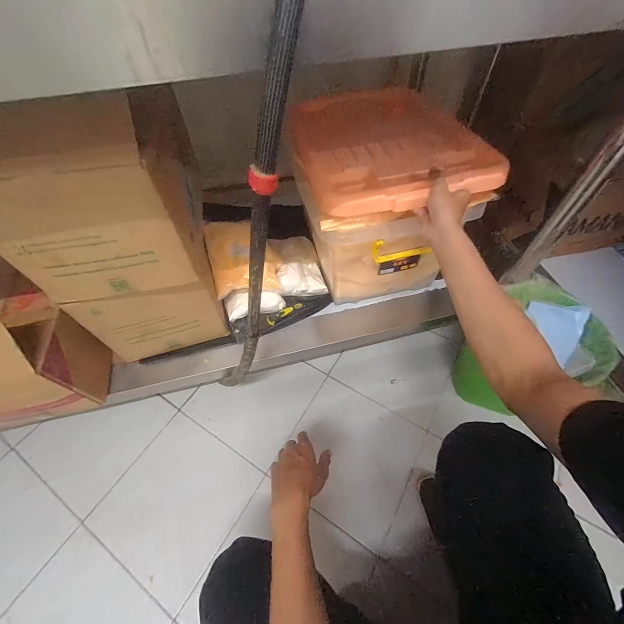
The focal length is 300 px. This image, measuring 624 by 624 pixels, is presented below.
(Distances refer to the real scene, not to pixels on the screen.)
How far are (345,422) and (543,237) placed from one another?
620mm

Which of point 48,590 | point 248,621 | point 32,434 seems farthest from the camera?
point 32,434

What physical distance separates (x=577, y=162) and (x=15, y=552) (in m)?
1.815

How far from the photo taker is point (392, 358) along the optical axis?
90.5 cm

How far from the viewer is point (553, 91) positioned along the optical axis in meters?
0.719

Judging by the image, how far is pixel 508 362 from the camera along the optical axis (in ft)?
1.284

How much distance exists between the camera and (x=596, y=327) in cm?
63.4

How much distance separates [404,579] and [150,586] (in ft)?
1.703

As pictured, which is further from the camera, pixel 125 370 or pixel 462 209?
pixel 125 370

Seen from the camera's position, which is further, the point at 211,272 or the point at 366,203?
the point at 211,272

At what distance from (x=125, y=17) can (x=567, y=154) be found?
0.976 m

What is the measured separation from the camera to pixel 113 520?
68.4 centimetres

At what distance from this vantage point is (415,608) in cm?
55.2

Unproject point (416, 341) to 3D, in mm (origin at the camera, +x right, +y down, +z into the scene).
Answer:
(320, 91, 912)

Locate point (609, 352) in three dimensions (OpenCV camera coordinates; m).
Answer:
(0.616, 0.085, 0.611)

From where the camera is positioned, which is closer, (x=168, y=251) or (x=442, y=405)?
(x=168, y=251)

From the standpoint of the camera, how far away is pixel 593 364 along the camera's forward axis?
620mm

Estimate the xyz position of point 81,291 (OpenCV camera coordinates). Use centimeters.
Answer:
(-39.2, -3.4, 51.0)

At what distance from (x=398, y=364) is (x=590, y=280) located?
26.64 inches

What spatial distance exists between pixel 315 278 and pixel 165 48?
0.560 meters

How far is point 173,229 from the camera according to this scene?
0.460 meters

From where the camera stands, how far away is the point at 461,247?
45.6 centimetres

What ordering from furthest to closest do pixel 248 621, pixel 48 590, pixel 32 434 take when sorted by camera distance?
pixel 32 434
pixel 48 590
pixel 248 621
